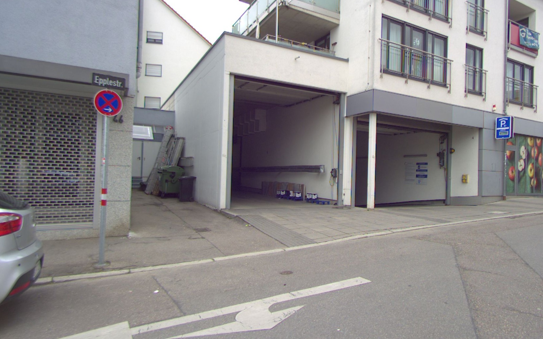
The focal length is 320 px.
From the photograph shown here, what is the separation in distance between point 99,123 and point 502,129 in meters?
16.6

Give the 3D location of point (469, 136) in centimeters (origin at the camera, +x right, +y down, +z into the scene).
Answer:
(963, -156, 1540)

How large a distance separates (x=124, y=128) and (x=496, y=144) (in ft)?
54.3

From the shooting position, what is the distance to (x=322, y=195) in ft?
47.6

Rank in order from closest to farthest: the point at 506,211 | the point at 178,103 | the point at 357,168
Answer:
the point at 506,211 → the point at 178,103 → the point at 357,168

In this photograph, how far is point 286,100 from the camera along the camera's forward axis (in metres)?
16.8

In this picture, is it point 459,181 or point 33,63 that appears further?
point 459,181

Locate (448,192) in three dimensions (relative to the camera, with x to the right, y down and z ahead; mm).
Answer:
(9100, 1140, 16272)

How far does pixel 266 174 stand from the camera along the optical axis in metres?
19.8

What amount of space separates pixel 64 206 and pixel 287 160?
1173 cm

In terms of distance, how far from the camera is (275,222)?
28.3 feet

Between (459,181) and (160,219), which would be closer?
(160,219)

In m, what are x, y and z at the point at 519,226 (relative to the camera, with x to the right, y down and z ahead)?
(6.48, 1.44, 8.22)

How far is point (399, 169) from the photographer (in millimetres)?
19226

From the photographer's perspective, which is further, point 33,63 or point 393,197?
point 393,197

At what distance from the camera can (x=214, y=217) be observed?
31.6 ft

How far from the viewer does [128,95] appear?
7.11 m

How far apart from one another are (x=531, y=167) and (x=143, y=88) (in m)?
28.6

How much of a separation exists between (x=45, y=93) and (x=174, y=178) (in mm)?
8636

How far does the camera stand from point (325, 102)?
14510 millimetres

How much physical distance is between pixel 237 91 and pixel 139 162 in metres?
7.82

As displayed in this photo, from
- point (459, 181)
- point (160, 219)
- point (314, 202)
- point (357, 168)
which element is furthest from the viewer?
point (357, 168)

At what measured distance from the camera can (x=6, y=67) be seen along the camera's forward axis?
5.49 m
